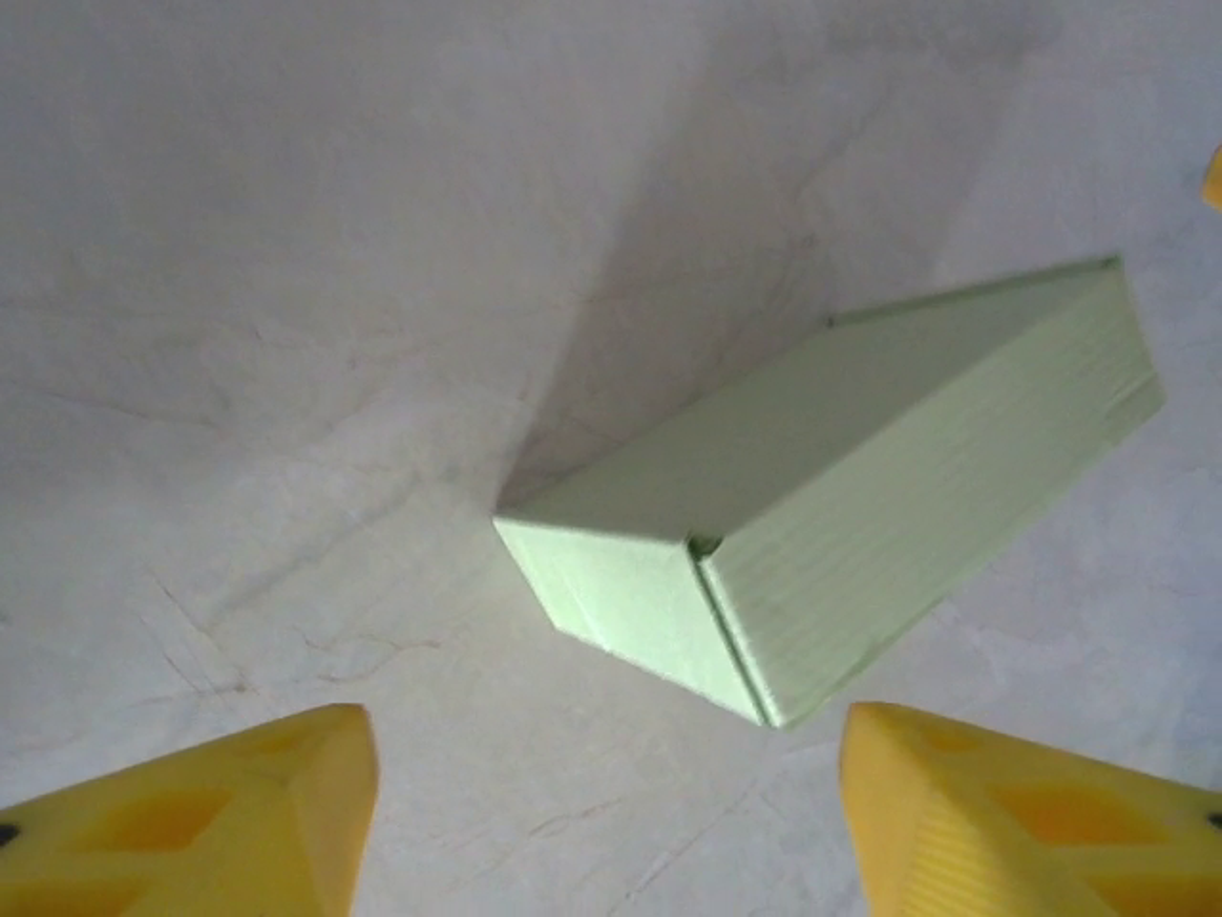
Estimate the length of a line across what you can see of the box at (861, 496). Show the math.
True size: about 15.9 cm
Edge pixels: (597, 644), (1140, 340)
Size in pixels = sqrt((1140 - 597)^2 + (644 - 340)^2) = 622 px
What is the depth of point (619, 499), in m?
0.183
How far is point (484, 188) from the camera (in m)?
0.220
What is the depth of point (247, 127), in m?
0.192
